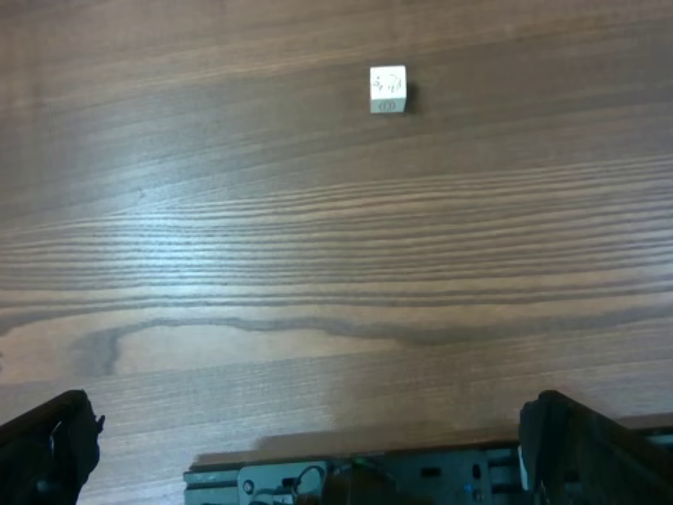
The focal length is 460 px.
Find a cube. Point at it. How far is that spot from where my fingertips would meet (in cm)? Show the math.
Where the fingertips would meet: at (312, 414), depth ~ 9.5 cm
Cube: at (387, 76), depth ~ 38.6 cm
Ahead = object depth - fingertip depth = 38.6 - 9.5 = 29.1 cm
Right of the fingertips ~ 6.1 cm
Down from the fingertips ~ -18.4 cm
Straight-line distance = sqrt(ahead**2 + right**2 + down**2) = sqrt(29.1**2 + 6.1**2 + (-18.4)**2) = 35.0 cm
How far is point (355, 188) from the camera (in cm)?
41.5
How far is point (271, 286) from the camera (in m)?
0.412
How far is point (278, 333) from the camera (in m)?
0.407
